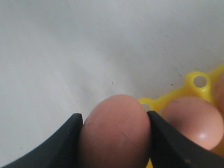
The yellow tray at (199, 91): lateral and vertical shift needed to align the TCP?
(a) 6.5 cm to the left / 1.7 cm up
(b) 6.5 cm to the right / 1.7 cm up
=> b
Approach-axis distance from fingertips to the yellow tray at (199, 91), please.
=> 1.7 cm
